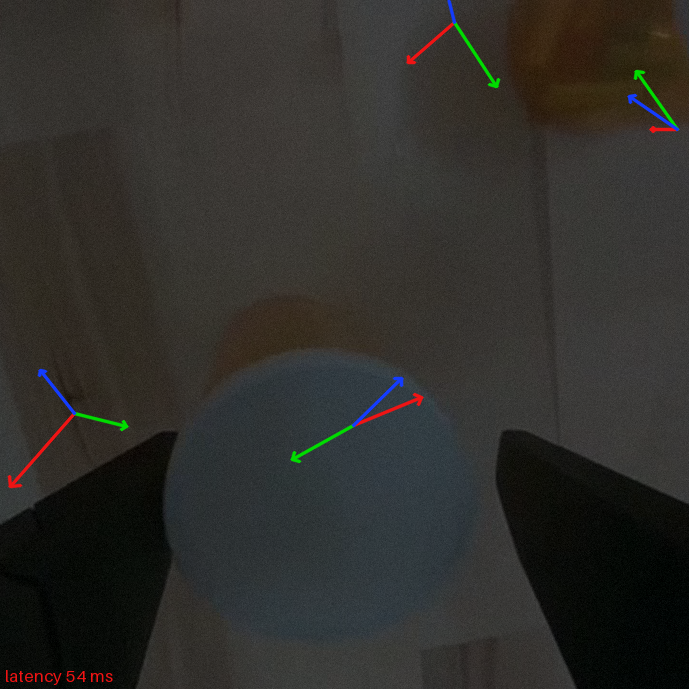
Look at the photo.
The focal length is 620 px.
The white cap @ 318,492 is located 1.0 in from the end effector's fingertips.
